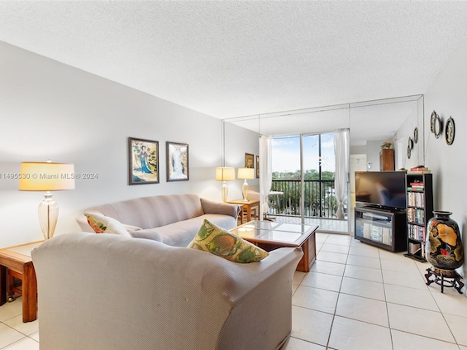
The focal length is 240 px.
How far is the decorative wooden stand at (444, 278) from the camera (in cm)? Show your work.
Opposite edges: (424, 277), (464, 283)
True size ≈ 40.0 cm
Apparent size = √((464 - 424)² + (283 - 277)²) = 40 px
Depth = focal length × true size / apparent size = 240 × 40.0 / 40 = 240.0 cm
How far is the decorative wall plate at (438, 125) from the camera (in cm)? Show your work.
Opposite edges: (438, 115), (438, 138)
True size ≈ 28.4 cm
Apparent size = 138 - 115 = 23 px
Depth = focal length × true size / apparent size = 240 × 28.4 / 23 = 296.3 cm
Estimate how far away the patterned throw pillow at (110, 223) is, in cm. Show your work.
Opposite edges: (84, 214), (130, 236)
True size ≈ 39.2 cm
Apparent size = √((130 - 84)² + (236 - 214)²) = 51 px
Depth = focal length × true size / apparent size = 240 × 39.2 / 51 = 184.5 cm
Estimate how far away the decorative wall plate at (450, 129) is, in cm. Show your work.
Opposite edges: (449, 116), (449, 145)
True size ≈ 30.8 cm
Apparent size = 145 - 116 = 29 px
Depth = focal length × true size / apparent size = 240 × 30.8 / 29 = 254.9 cm
